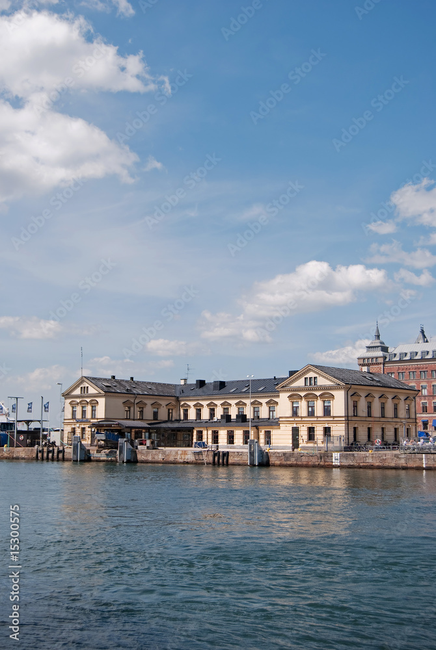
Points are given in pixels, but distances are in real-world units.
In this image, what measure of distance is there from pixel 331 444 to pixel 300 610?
61733mm

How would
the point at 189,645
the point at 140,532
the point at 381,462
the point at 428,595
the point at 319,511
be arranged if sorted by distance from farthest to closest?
the point at 381,462 > the point at 319,511 > the point at 140,532 > the point at 428,595 > the point at 189,645

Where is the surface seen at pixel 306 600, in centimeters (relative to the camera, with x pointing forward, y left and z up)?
(1808, -245, -767)

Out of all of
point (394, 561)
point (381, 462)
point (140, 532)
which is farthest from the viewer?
point (381, 462)

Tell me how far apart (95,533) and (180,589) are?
956cm

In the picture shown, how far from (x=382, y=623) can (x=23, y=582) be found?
10.7 m

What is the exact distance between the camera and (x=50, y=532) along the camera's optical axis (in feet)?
93.1

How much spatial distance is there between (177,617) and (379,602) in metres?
5.60

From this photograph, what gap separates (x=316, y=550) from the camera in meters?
24.4

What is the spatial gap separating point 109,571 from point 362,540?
34.9 ft

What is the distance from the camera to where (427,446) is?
65.8 metres

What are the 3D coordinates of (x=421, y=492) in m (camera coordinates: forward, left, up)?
(42.94, -13.43, -11.07)

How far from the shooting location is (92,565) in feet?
72.0

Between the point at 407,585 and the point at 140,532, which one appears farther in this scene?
the point at 140,532

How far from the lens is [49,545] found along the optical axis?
2536 centimetres

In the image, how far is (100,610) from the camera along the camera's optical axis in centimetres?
1708

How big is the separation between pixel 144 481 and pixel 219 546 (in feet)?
96.1

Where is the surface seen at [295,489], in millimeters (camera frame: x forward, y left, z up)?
(45500, -5398, -11549)

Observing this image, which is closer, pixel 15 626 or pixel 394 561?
pixel 15 626

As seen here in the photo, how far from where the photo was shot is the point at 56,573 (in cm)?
2091

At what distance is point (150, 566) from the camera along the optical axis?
72.2 feet

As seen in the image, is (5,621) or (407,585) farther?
(407,585)

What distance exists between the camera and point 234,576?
68.0 feet
